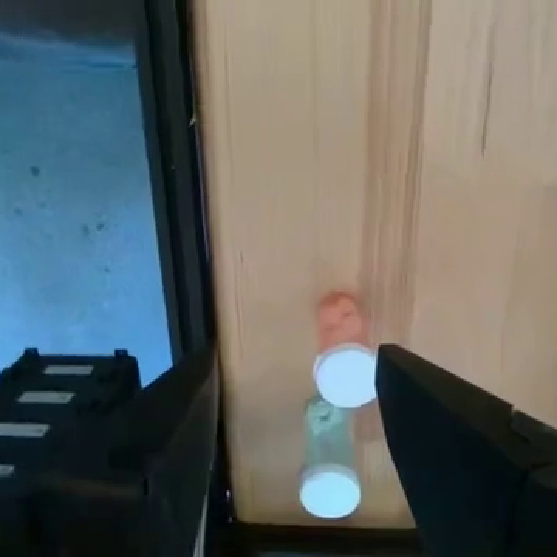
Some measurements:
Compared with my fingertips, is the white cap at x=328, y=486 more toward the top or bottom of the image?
bottom

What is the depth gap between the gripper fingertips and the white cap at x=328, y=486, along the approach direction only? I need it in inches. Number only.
2.9

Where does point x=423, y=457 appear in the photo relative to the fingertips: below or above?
below

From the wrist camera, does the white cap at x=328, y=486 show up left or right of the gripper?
right

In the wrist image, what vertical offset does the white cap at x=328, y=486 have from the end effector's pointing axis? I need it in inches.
4.1 down

